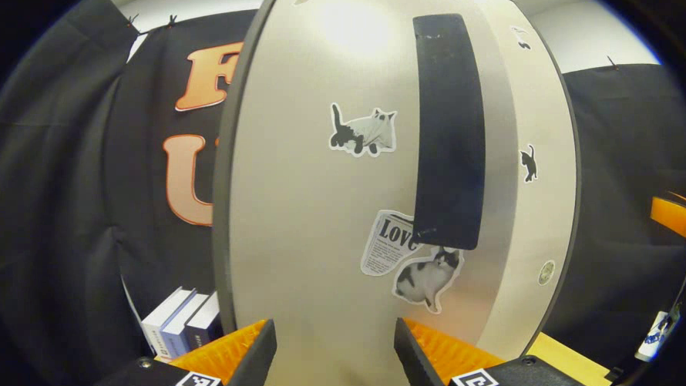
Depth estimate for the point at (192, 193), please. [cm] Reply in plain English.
About 61.1 cm from the camera.

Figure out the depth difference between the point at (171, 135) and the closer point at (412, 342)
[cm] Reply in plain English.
Estimated 49.5 cm.

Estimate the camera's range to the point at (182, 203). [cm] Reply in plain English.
The point at (182, 203) sits about 60.8 cm away.

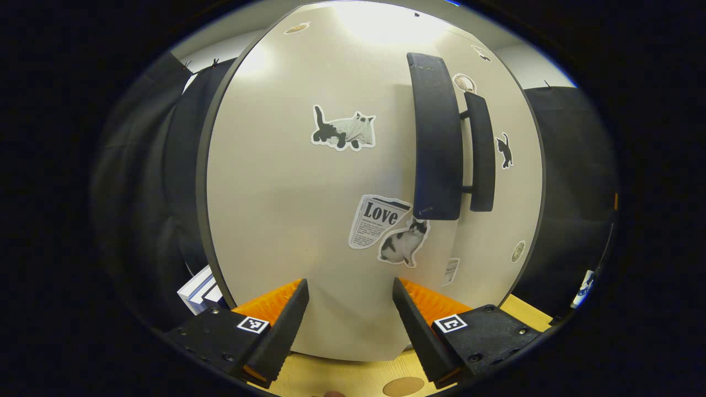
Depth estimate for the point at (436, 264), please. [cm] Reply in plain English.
About 15.5 cm from the camera.

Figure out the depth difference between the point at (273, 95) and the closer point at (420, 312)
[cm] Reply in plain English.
Estimated 4.4 cm.

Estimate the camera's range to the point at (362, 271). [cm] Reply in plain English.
The point at (362, 271) sits about 15.4 cm away.

